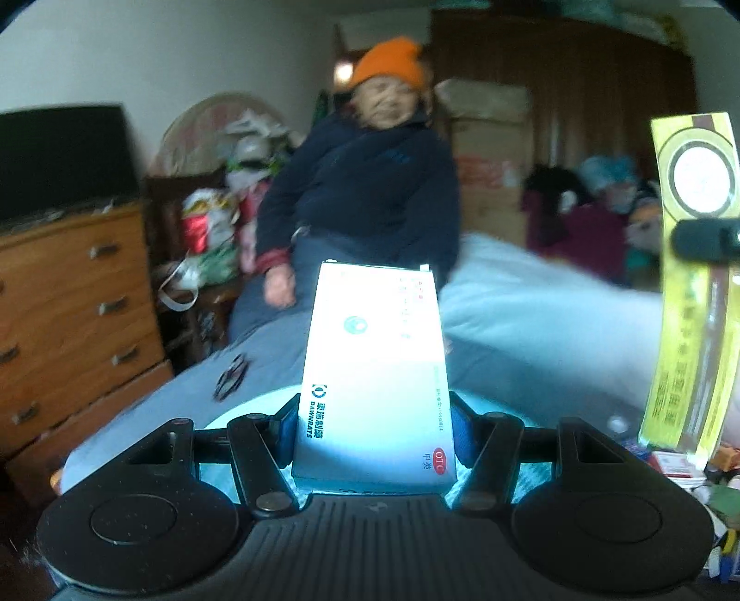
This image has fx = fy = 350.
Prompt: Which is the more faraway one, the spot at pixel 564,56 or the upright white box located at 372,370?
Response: the spot at pixel 564,56

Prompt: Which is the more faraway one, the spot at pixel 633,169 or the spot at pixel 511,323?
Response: the spot at pixel 633,169

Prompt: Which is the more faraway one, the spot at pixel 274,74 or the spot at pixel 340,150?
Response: the spot at pixel 274,74

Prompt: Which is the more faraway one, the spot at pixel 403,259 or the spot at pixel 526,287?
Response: the spot at pixel 403,259

